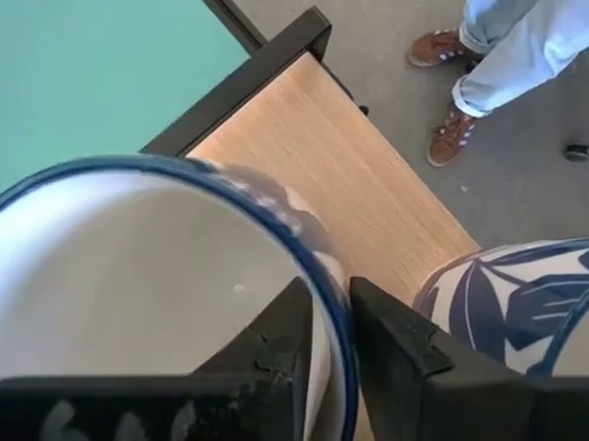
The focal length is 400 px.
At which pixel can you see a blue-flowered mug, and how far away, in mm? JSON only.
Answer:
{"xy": [549, 294], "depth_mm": 89}

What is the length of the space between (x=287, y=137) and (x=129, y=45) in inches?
9.08

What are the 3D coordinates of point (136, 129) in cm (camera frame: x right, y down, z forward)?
(-13.2, -7.6, 33.2)

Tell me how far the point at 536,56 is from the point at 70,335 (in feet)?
3.567

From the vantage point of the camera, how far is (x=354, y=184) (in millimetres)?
185

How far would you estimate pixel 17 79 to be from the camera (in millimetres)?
328

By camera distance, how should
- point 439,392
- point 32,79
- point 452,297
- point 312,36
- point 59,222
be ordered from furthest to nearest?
1. point 32,79
2. point 312,36
3. point 452,297
4. point 59,222
5. point 439,392

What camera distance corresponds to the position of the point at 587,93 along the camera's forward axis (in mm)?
1204

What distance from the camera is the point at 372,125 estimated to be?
18.6cm

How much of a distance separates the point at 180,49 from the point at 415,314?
1.073ft

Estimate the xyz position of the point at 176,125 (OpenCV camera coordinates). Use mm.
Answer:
(-45, -36, 152)

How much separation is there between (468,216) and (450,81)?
0.411 meters

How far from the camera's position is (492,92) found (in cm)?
104.3

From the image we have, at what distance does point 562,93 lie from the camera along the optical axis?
3.946ft

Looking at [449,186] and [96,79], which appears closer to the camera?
[96,79]

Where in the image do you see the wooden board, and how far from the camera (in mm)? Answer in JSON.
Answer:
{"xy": [315, 135], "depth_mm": 185}

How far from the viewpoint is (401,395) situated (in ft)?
0.223

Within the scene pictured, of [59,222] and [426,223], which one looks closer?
[59,222]

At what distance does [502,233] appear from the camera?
1.181 metres
